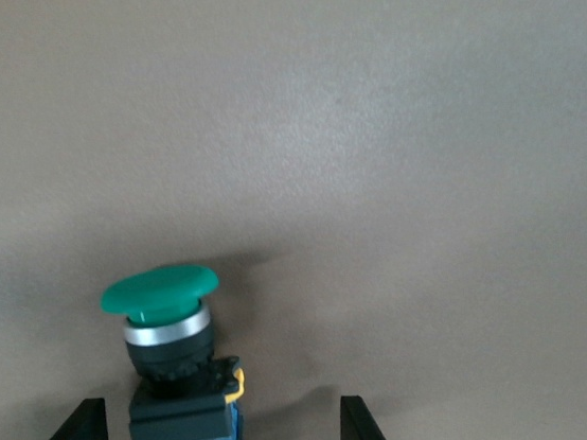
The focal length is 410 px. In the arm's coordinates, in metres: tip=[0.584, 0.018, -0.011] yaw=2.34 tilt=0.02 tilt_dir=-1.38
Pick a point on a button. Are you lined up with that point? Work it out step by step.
Button: pixel (164, 308)
Going straight down, the gripper lands at: (223, 405)
Gap right in the picture ≈ -0.016 m
Gap up in the picture ≈ 0.045 m
Picture right, in the arm's axes = (cos(yaw), sin(yaw)) = (cos(2.34), sin(2.34)) = (-0.696, 0.718)
Picture up, in the arm's axes = (-sin(yaw), cos(yaw)) = (-0.718, -0.696)
Move = gap right × picture right + gap up × picture up = -0.016 × (-0.696, 0.718) + 0.045 × (-0.718, -0.696) = (-0.021, -0.043) m
Target = tip + move = (0.584, 0.018) + (-0.021, -0.043) = (0.563, -0.025) m
Distance to move = √((-0.021)² + (-0.043)²) = 0.048 m
Lined up (within 0.02 m)? 0.048 ≥ 0.02, so no
